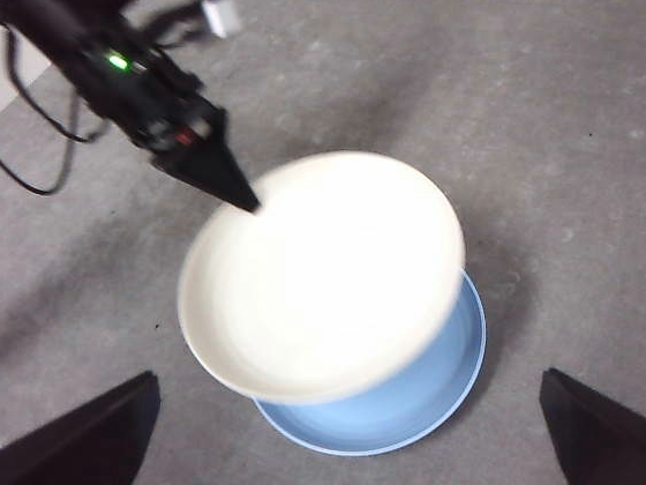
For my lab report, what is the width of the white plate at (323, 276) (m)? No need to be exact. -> 0.20
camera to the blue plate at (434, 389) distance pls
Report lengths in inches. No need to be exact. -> 16
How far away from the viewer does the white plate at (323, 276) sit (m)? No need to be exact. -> 0.38
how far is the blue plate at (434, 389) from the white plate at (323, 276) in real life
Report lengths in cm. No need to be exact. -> 13
